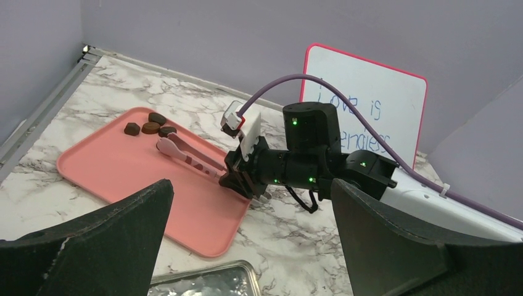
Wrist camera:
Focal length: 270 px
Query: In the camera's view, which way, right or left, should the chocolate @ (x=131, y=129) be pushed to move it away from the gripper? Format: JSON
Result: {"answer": "left"}
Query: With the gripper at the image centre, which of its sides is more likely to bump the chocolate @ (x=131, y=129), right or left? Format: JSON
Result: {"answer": "left"}
